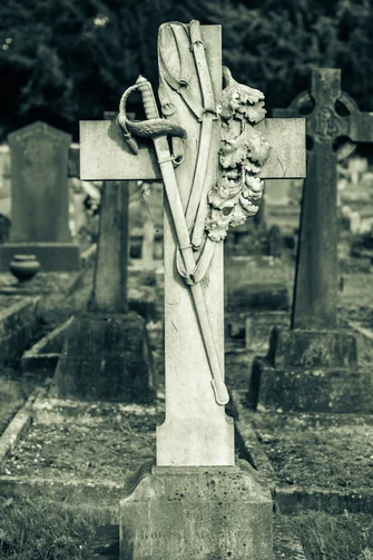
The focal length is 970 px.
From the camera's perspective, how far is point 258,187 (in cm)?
379

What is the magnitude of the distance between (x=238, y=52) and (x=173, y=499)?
104ft

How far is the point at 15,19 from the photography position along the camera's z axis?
120 feet

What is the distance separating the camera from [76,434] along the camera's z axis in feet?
22.3

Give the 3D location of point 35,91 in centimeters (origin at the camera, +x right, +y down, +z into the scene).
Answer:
(-551, -684, 3531)

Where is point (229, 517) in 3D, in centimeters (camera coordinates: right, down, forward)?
(16, 89, 366)

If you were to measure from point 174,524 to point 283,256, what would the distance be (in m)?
11.2

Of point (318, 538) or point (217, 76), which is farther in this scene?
point (318, 538)

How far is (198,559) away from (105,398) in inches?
150

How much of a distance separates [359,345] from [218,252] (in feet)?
19.5

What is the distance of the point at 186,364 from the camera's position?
382cm

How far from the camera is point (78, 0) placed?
36.4 metres

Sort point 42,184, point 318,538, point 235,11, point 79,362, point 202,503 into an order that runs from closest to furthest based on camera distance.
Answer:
point 202,503, point 318,538, point 79,362, point 42,184, point 235,11

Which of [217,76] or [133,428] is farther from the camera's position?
[133,428]

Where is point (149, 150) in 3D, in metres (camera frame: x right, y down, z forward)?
(-0.15, -0.52, 3.88)

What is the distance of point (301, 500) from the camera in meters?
5.47

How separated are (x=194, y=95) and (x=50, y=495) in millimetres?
2773

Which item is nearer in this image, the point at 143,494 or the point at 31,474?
the point at 143,494

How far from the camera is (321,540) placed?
485cm

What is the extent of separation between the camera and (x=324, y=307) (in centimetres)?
742

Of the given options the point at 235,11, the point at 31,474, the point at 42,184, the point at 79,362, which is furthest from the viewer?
the point at 235,11

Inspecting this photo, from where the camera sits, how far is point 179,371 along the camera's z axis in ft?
12.5

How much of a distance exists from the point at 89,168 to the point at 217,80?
623mm
